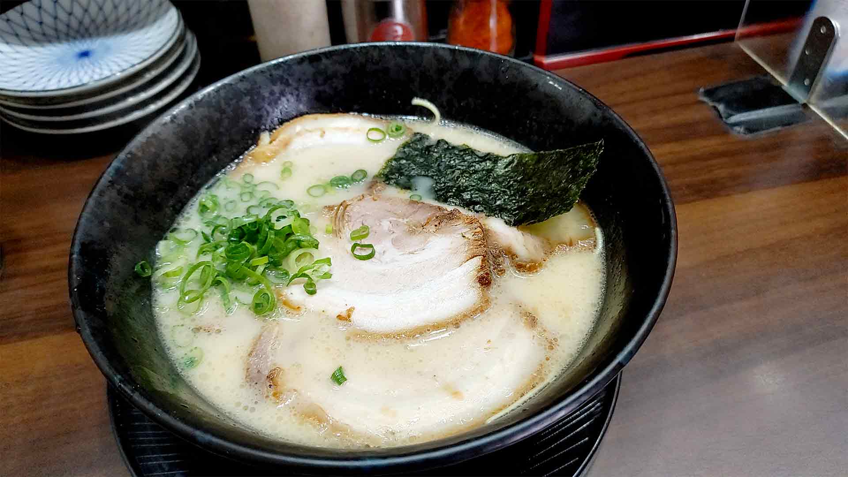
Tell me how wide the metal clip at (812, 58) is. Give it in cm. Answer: 1.3
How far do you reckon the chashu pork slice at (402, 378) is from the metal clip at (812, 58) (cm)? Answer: 27.0
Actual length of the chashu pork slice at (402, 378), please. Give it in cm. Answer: 9.8
